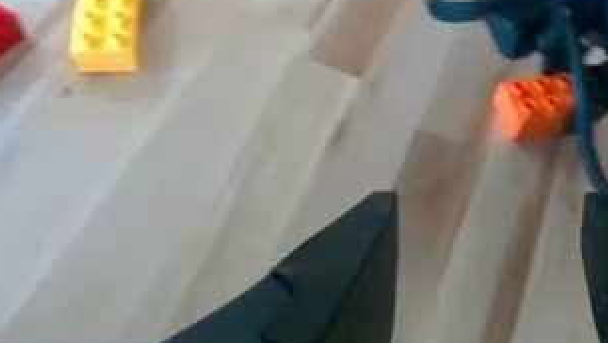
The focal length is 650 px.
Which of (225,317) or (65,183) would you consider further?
(65,183)

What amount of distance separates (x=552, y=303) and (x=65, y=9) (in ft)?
1.091

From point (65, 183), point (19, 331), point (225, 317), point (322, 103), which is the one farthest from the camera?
point (322, 103)

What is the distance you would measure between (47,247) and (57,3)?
0.527 feet

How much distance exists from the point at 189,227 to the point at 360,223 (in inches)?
10.56

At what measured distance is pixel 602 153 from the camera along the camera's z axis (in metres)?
0.381

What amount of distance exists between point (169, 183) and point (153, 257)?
0.041 metres

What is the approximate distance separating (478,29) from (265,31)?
0.142 metres

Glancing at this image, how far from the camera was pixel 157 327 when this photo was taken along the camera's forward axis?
1.077 feet

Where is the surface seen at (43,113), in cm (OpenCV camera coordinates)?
(-13.7, -3.3, 38.4)

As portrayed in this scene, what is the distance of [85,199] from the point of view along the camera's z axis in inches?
14.14

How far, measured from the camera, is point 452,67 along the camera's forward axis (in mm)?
411

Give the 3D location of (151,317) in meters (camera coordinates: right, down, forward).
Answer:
(-0.068, 0.067, 0.330)

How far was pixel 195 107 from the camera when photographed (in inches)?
15.32

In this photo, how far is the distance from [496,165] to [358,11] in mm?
142

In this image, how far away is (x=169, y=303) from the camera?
1.094 ft

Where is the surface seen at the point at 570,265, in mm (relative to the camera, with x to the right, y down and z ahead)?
(147, 53, 345)

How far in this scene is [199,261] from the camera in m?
0.344

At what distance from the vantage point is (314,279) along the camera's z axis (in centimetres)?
7.6

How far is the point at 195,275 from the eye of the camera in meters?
0.340

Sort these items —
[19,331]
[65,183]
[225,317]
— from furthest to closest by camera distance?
[65,183]
[19,331]
[225,317]

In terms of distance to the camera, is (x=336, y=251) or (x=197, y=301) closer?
(x=336, y=251)

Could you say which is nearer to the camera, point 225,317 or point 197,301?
point 225,317
